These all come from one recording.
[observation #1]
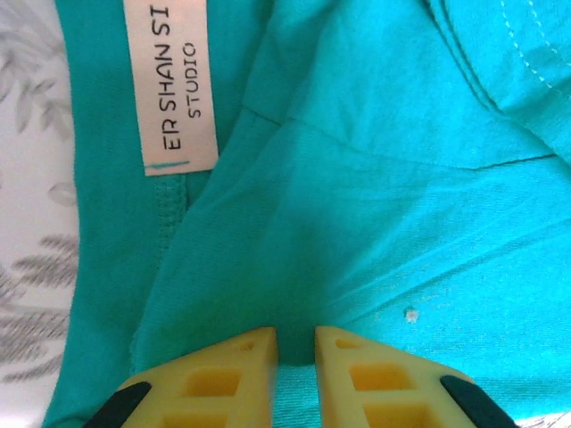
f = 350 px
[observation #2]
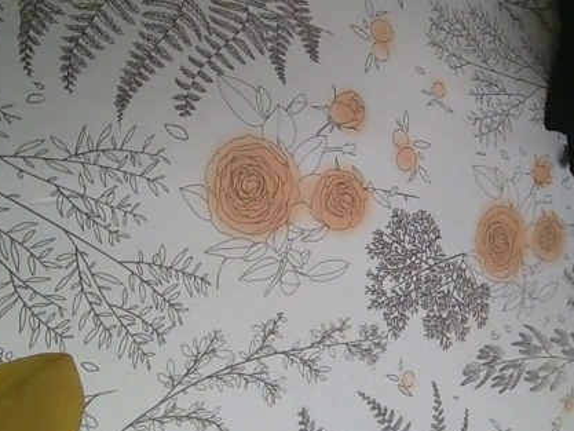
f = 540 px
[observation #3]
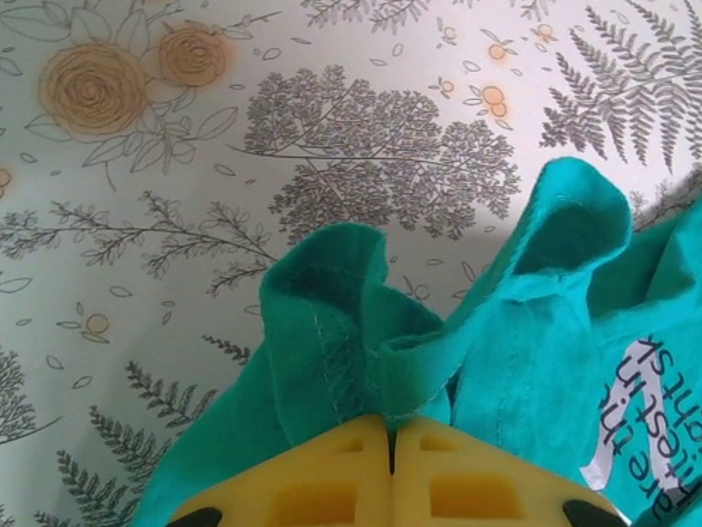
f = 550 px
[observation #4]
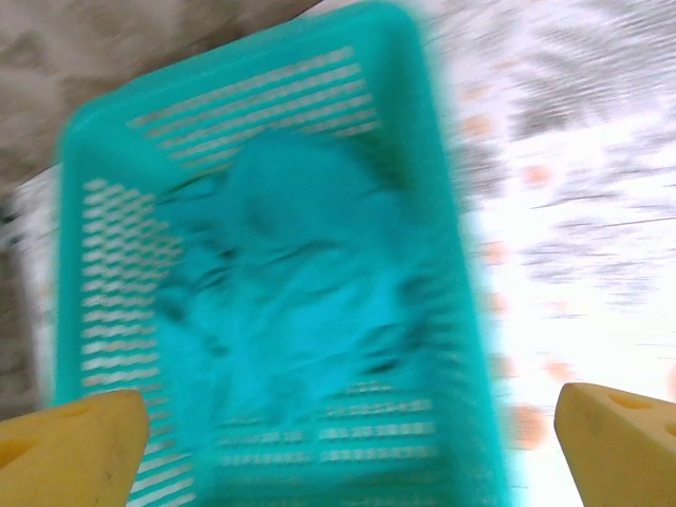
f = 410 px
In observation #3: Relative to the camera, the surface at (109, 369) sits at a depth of 21 cm.
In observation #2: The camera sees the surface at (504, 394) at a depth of 28 cm.
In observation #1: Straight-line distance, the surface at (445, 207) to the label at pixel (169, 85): 8 cm.
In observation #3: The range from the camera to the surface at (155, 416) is 21 cm.
